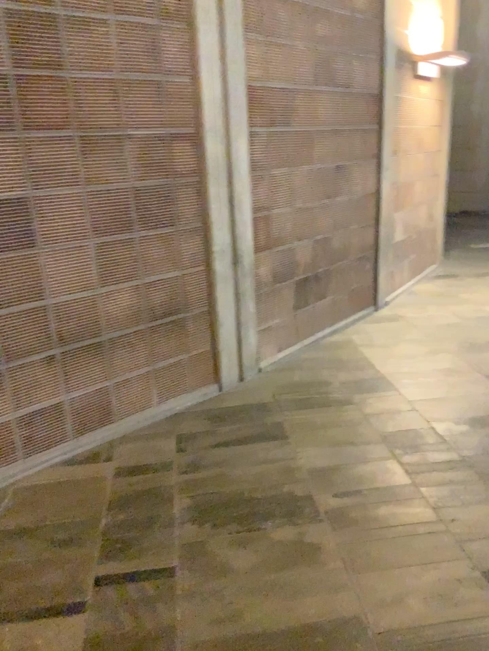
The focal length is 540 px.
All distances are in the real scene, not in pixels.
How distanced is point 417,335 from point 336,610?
2.75 m

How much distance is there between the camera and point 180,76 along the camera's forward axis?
281 cm

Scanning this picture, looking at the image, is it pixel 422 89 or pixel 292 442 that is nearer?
pixel 292 442

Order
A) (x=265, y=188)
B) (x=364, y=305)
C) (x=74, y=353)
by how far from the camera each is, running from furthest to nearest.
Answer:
(x=364, y=305), (x=265, y=188), (x=74, y=353)

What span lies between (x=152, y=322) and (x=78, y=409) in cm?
60

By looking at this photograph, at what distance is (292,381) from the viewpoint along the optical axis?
3520 millimetres

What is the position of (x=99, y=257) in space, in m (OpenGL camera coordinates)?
(-0.72, 0.31, -2.71)

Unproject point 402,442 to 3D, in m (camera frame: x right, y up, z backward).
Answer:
(0.81, -0.63, -2.74)

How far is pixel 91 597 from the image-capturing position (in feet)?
6.17

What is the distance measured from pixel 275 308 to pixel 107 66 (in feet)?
5.95

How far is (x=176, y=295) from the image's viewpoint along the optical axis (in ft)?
10.1

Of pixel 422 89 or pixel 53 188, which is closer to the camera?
pixel 53 188

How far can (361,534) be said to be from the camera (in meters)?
2.12

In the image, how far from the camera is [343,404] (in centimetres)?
319

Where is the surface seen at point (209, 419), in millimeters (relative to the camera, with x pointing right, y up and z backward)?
(-197, -577, -3082)

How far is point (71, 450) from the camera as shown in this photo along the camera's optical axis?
2.78 meters

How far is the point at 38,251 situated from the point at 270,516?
157 centimetres

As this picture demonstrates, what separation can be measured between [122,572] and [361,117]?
140 inches

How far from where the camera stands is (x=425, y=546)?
2.03 meters

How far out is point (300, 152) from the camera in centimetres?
361

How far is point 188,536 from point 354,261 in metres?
2.87

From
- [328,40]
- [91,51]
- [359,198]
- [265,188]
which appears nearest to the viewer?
[91,51]

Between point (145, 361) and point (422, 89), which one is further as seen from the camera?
point (422, 89)
